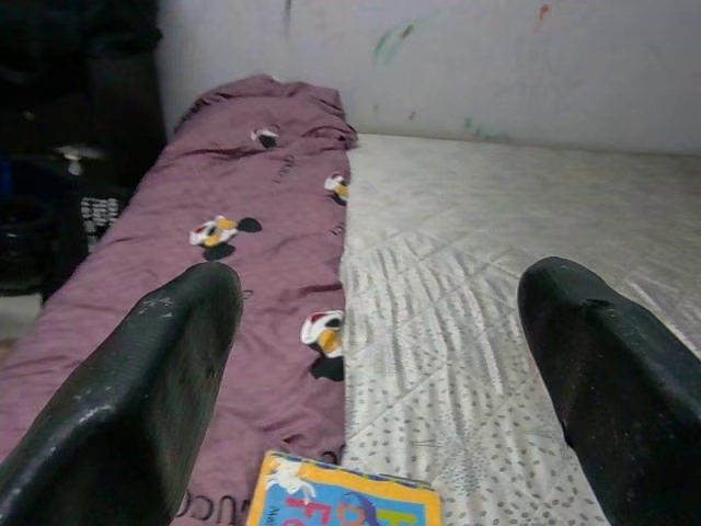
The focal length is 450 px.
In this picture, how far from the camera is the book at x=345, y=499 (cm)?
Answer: 41.5
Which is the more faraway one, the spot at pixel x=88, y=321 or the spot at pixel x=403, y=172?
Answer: spot at pixel x=403, y=172
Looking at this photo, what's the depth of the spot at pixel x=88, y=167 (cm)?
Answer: 105.8
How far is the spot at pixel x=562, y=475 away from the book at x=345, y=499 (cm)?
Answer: 24.6
